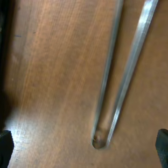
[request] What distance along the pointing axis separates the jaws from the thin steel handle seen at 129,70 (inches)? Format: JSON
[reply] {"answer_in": 3.7}
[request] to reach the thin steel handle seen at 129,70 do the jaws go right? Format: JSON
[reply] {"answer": true}
